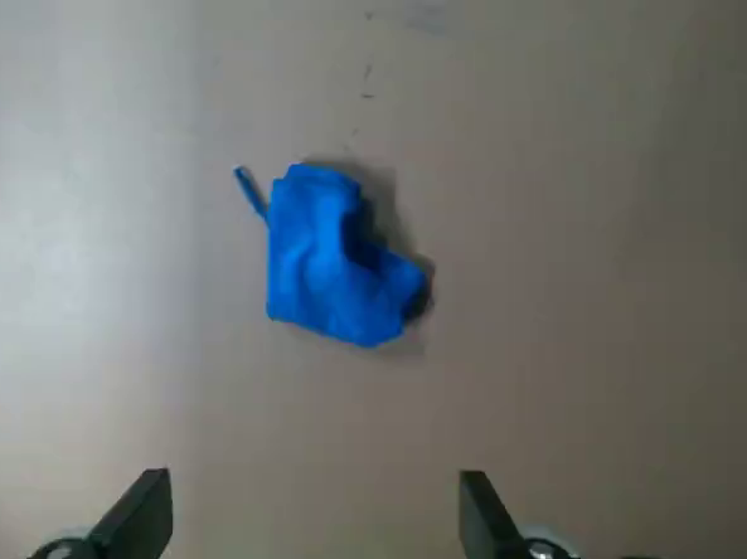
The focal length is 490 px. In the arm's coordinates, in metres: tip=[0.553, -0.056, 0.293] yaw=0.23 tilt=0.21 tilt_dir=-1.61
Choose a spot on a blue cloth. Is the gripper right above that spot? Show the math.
Blue cloth: at (333, 270)
Spot straight below the gripper: (352, 277)
Offset right in the picture ≈ -0.015 m
Offset up in the picture ≈ 0.006 m
Picture right, in the arm's axes = (cos(yaw), sin(yaw)) = (cos(0.23), sin(0.23)) = (0.974, 0.228)
Picture up, in the arm's axes = (-sin(yaw), cos(yaw)) = (-0.228, 0.974)
Move = offset right * picture right + offset up * picture up = -0.015 * (0.974, 0.228) + 0.006 * (-0.228, 0.974) = (-0.016, 0.002) m
New position = tip + move = (0.553, -0.056) + (-0.016, 0.002) = (0.537, -0.054) m
Distance to move = sqrt((-0.016)^2 + 0.002^2) = 0.016 m
Lined up (within 0.02 m)? 0.016 < 0.02, so yes
